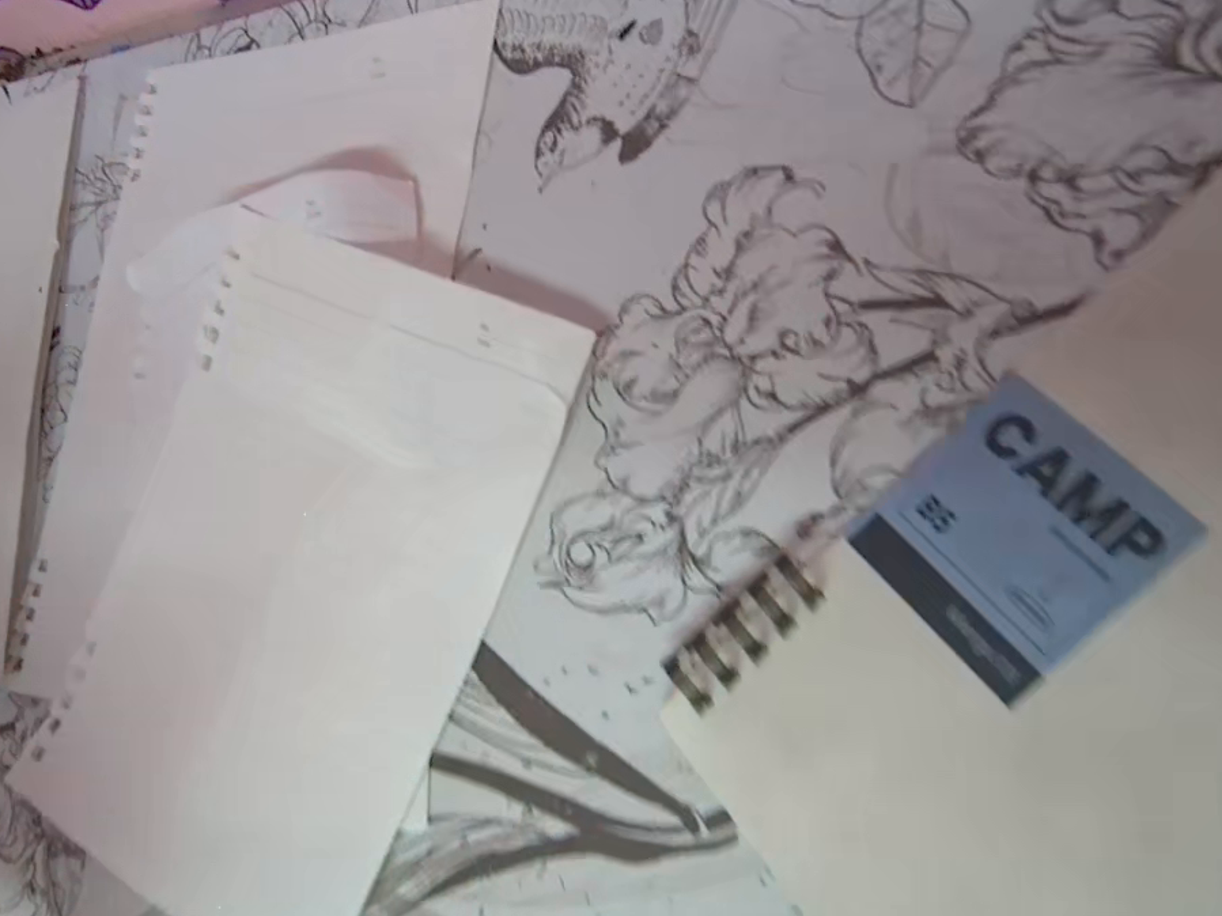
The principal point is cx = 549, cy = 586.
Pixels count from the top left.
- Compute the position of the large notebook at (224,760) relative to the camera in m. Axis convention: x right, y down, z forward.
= (-0.108, 0.060, 0.313)
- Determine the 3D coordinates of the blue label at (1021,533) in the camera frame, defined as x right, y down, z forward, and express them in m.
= (0.115, -0.009, 0.220)
